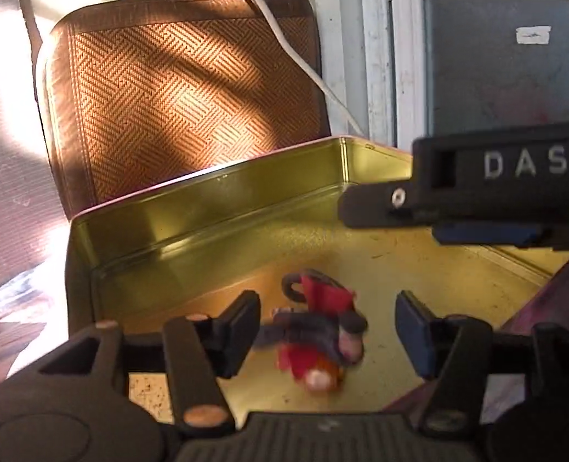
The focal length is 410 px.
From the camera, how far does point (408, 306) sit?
0.396 ft

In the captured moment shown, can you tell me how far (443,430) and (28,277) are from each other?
36.4 centimetres

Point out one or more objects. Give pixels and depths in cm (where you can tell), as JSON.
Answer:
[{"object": "open tin", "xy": [203, 231], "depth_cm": 38.7}, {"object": "woven cushion", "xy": [181, 88], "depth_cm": 36.5}, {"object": "figurine", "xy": [321, 335]}]

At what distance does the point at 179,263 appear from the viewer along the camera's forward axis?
34.7cm

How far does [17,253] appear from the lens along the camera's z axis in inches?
12.30

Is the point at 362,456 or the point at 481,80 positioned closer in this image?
the point at 362,456

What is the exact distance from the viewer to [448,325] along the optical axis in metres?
0.098

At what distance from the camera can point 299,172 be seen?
417mm

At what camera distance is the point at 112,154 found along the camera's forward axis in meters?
0.342

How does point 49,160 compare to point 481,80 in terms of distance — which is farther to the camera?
point 481,80

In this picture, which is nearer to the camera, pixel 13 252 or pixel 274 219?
pixel 13 252

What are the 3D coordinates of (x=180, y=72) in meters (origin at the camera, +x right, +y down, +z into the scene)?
(-0.101, -0.147, 0.358)

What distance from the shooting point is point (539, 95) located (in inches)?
13.54

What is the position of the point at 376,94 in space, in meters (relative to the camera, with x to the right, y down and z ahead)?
(0.119, -0.178, 0.504)

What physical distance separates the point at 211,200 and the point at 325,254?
124 millimetres

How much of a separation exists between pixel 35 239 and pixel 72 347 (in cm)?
29.9

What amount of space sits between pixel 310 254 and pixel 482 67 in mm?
277

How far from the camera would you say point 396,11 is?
41.5cm
